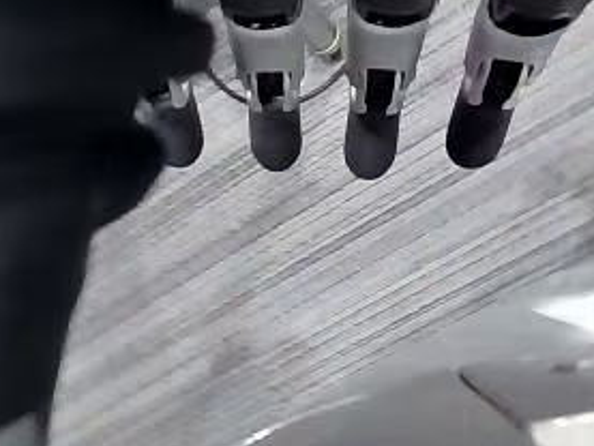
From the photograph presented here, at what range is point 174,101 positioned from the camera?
6.11 inches

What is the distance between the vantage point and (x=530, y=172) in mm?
608

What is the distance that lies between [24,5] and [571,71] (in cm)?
63.9

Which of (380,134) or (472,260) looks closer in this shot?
(380,134)

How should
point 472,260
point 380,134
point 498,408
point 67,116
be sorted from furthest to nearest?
point 472,260
point 380,134
point 498,408
point 67,116

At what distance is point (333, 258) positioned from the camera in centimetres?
64.5

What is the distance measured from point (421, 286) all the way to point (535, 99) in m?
0.200

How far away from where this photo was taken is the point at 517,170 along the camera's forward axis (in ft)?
2.005

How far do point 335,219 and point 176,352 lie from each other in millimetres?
217

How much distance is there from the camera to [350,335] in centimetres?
62.9

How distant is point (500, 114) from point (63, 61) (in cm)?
13.7

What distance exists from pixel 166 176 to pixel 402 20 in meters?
0.592

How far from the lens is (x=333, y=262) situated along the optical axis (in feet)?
2.114

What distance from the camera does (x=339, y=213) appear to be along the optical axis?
0.652 metres

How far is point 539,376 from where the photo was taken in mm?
139

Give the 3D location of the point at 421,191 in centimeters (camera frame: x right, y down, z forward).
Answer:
(11.8, -2.9, 63.3)

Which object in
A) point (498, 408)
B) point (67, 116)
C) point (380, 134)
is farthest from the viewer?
point (380, 134)

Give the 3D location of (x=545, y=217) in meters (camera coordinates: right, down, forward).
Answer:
(0.221, -0.004, 0.596)

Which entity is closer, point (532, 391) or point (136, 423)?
point (532, 391)

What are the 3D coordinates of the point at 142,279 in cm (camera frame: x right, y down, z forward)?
(-16.9, 6.2, 69.3)

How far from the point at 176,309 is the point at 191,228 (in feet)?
0.291

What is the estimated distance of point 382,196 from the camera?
64.3 cm

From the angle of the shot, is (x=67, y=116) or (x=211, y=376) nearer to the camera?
(x=67, y=116)
